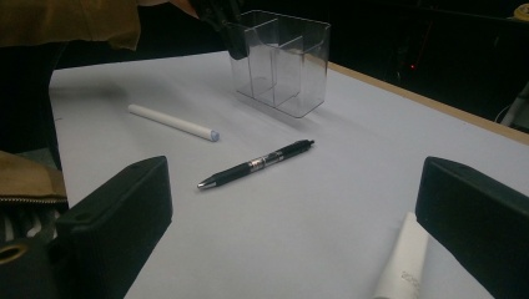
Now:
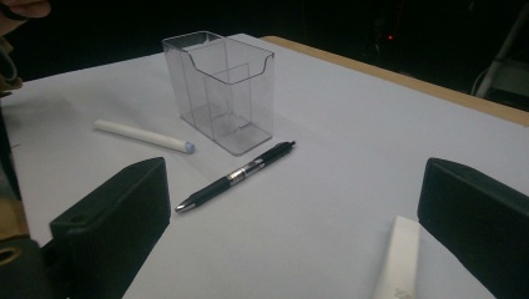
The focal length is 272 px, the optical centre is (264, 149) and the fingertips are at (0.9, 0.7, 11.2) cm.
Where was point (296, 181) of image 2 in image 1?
[312, 175]
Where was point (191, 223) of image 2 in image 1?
[210, 202]
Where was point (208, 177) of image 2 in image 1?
[230, 163]
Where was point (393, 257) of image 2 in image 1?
[402, 249]
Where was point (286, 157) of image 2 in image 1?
[304, 154]
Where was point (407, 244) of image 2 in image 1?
[416, 238]
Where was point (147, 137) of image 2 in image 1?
[176, 124]
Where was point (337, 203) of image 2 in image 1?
[350, 199]
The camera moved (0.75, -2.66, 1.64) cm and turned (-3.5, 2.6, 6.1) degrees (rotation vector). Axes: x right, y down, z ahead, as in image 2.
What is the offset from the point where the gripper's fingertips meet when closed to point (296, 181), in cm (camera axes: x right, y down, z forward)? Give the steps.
Match in image 1: (312, 175)
Lens distortion: small
Corrected for the turn = (312, 175) rotated by (3.5, -2.6, -6.1) degrees = (301, 154)
Disparity in y = 154 − 181 = -27 px
Pixels from centre = 154 − 149 = 5 px
Depth = (focal length × move down − pixels from centre × move ahead) ÷ disparity = (272 × (-2.66) − 5 × 1.64) ÷ (-27) = (-723.52 − 8.2) ÷ (-27) = -731.72 ÷ (-27) = 27.1 cm
Right of the camera = (x − centre x) × depth ÷ focal length = (296 − 264) × 27.1 ÷ 272 = 3.2 cm
Down from the camera = (y − centre y) × depth ÷ focal length = (181 − 149) × 27.1 ÷ 272 = 3.2 cm
From the fingertips = (right, down, depth) − fingertips = (3.2, 3.2, 27.1) − (0.9, 0.7, 11.2) = (2.3, 2.5, 15.9) cm
Between the fingers? no
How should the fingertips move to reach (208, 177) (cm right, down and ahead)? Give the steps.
Match in image 1: (230, 163)
Lens distortion: small
Corrected for the turn = (230, 163) rotated by (3.5, -2.6, -6.1) degrees = (218, 151)
Disparity in y = 151 − 177 = -26 px
Pixels from centre = 151 − 149 = 2 px
Depth = (focal length × move down − pixels from centre × move ahead) ÷ disparity = (272 × (-2.66) − 2 × 1.64) ÷ (-26) = (-723.52 − 3.28) ÷ (-26) = -726.8 ÷ (-26) = 28.0 cm
Right of the camera = (x − centre x) × depth ÷ focal length = (208 − 264) × 28.0 ÷ 272 = -5.8 cm
Down from the camera = (y − centre y) × depth ÷ focal length = (177 − 149) × 28.0 ÷ 272 = 2.9 cm
From the fingertips = (right, down, depth) − fingertips = (-5.8, 2.9, 28.0) − (0.9, 0.7, 11.2) = (-6.7, 2.2, 16.8) cm
Between the fingers? no
